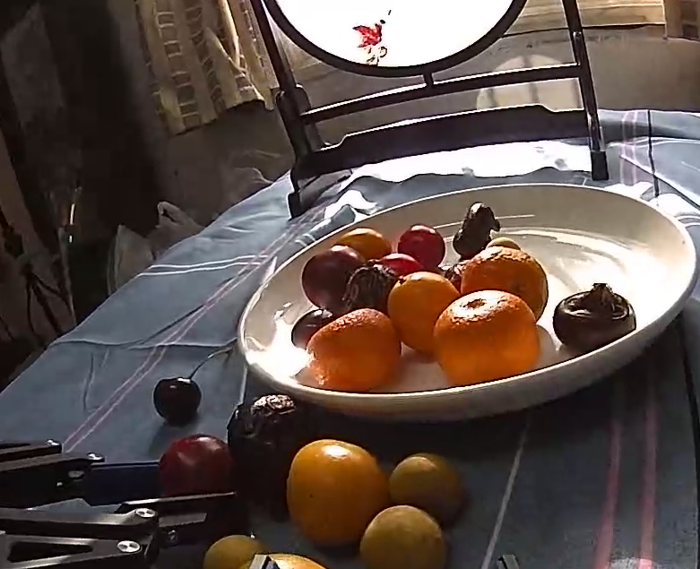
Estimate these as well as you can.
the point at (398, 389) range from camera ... 24.9 cm.
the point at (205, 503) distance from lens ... 19.1 cm.
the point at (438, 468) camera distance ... 17.7 cm.
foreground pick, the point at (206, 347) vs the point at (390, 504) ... The point at (390, 504).
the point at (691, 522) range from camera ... 14.5 cm.
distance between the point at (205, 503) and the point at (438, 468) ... 8.8 cm.
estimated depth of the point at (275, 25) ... 62.6 cm.
